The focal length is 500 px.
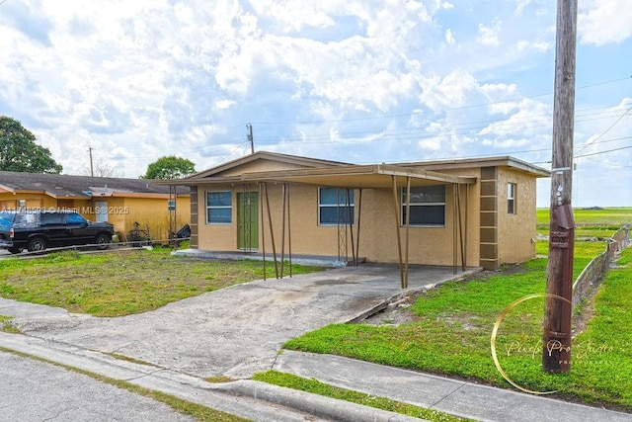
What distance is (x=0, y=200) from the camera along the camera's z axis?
23.1 metres

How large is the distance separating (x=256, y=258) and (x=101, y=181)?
1651 centimetres

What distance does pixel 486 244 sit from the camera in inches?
503

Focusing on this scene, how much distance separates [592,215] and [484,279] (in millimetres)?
66894

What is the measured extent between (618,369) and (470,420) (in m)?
1.90

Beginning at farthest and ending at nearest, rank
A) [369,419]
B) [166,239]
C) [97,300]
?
[166,239]
[97,300]
[369,419]

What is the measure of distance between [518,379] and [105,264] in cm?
1327

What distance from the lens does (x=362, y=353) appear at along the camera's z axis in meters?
5.68

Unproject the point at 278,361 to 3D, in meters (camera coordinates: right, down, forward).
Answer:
(-0.42, 1.70, 5.66)

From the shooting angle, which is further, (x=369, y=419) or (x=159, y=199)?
(x=159, y=199)

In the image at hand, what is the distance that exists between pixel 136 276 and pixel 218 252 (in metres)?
4.69

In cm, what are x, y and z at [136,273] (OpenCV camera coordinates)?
(-465, 161, 1301)

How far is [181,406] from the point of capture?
14.9ft

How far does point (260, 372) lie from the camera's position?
5.34 meters

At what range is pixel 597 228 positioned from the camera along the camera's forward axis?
127 ft

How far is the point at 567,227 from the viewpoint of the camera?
15.7 feet

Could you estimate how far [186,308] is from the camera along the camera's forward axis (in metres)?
8.58

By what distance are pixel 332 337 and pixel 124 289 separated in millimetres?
5989

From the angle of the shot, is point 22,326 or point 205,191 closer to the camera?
point 22,326

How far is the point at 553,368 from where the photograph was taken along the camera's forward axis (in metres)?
4.79

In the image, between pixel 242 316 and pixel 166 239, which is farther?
pixel 166 239

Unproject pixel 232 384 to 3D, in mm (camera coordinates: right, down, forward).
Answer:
(-835, 1738, 5012)

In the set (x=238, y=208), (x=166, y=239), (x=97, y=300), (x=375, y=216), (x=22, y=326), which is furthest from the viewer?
(x=166, y=239)
